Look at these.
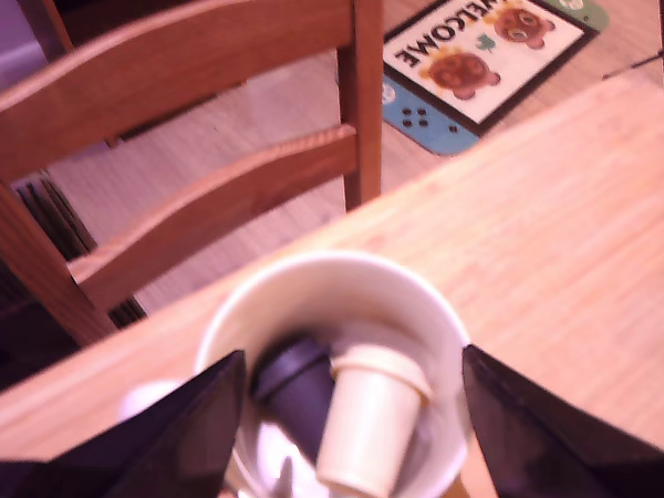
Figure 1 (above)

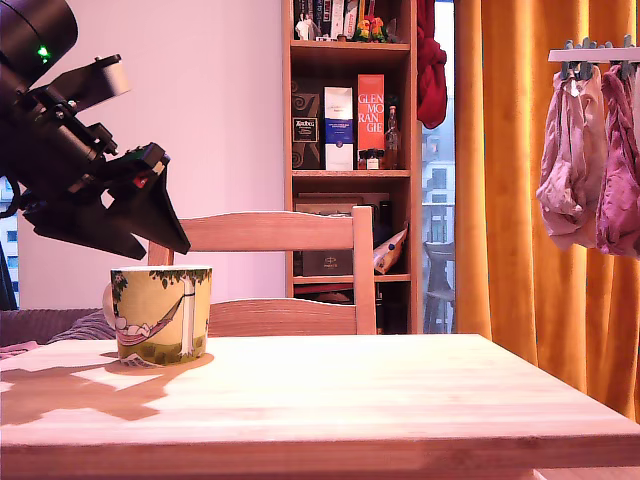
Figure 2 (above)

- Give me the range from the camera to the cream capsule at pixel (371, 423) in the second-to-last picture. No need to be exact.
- ~0.15 m.
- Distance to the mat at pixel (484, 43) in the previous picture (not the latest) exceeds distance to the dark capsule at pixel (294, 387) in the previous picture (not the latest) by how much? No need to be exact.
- ~1.28 m.
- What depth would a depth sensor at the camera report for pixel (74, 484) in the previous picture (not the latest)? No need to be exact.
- ~0.06 m.
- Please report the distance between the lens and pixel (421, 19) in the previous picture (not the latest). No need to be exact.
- ~1.51 m.
